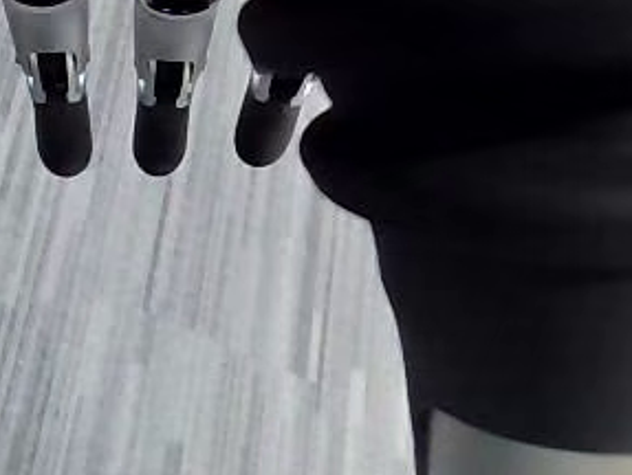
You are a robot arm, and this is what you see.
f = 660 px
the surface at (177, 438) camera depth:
70.5 cm
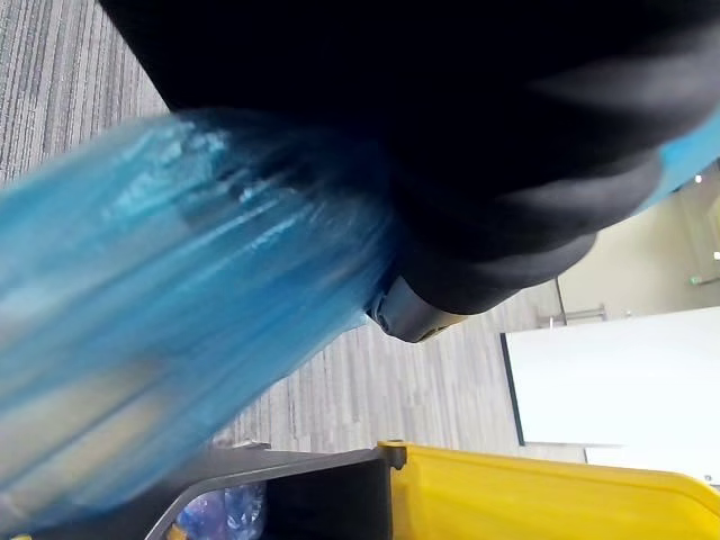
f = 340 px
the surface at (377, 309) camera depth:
9.8 cm
